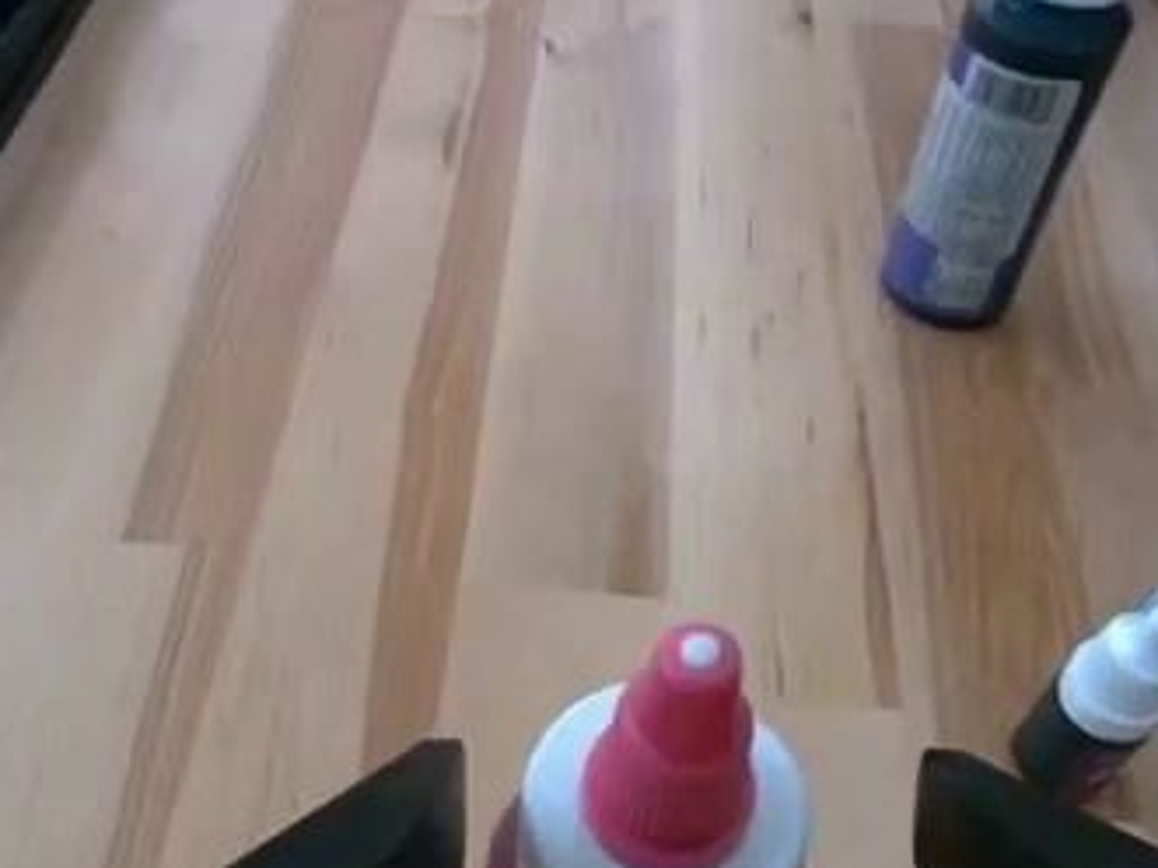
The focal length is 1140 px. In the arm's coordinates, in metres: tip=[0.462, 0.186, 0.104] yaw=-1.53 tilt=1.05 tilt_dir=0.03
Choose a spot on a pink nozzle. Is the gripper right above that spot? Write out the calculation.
Pink nozzle: at (673, 775)
Where the gripper would land: (715, 806)
Offset right in the picture ≈ -0.004 m
Offset up in the picture ≈ -0.003 m
Picture right, in the arm's axes = (cos(yaw), sin(yaw)) = (cos(-1.53), sin(-1.53)) = (0.041, -0.999)
Picture up, in the arm's axes = (-sin(yaw), cos(yaw)) = (0.999, 0.041)
Move = offset right · picture right + offset up · picture up = -0.004 · (0.041, -0.999) + (-0.003) · (0.999, 0.041) = (-0.003, 0.004) m
Target = tip + move = (0.462, 0.186) + (-0.003, 0.004) = (0.459, 0.190) m
Distance to move = √((-0.003)² + 0.004²) = 0.005 m
Lined up (within 0.02 m)? 0.005 < 0.02, so yes
